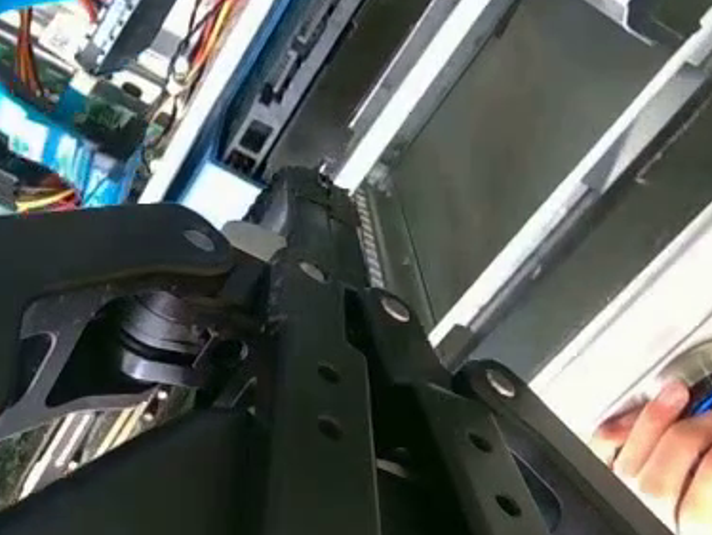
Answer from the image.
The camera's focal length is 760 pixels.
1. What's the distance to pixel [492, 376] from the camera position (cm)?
I'd estimate 12.3 cm.
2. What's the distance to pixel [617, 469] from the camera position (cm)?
I'd estimate 42.9 cm.
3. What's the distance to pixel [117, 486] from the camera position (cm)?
I'd estimate 6.9 cm.
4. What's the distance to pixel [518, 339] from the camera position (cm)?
I'd estimate 18.8 cm.
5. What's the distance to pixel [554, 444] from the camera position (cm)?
I'd estimate 11.2 cm.
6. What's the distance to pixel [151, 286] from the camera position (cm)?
I'd estimate 10.1 cm.
